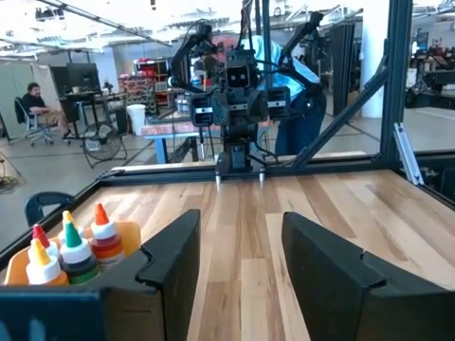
Pointing the fingers straight at the white cap near x=77, y=254 calls for a shift of 16 cm left and 13 cm down.
In the gripper's forward direction, the gap from the tips to the white cap near x=77, y=254 measures 17 cm.
